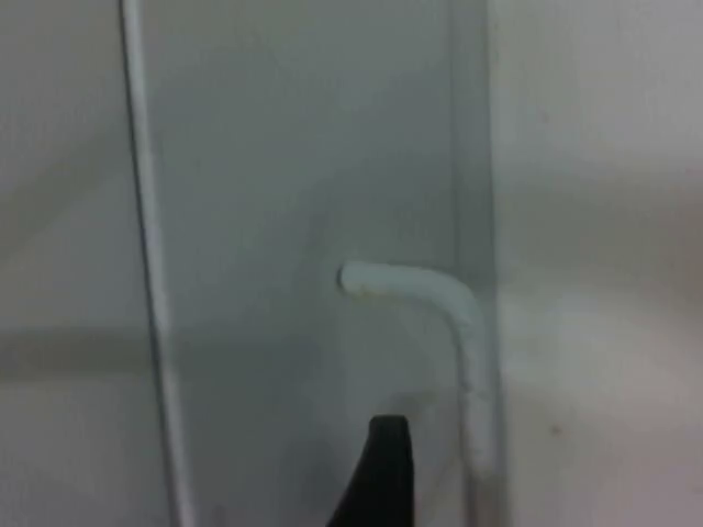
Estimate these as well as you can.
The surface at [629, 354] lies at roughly 146 millimetres from the camera.
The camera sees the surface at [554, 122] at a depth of 152 millimetres.
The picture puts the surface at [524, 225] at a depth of 159 millimetres.
